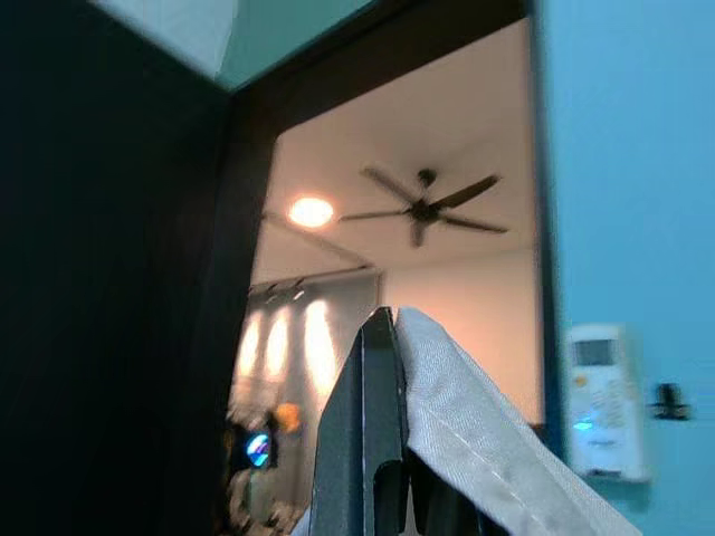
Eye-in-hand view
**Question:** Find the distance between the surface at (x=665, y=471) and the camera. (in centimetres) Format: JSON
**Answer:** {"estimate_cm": 37.1}

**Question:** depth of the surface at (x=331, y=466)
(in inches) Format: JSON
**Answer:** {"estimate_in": 2.7}

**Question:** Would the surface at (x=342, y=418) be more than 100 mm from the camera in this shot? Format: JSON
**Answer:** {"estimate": false}

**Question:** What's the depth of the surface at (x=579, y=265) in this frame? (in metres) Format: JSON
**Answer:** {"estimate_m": 0.485}

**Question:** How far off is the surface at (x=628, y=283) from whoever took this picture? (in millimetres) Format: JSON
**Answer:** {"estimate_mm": 444}

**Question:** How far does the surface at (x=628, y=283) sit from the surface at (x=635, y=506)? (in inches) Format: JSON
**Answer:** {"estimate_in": 7.8}

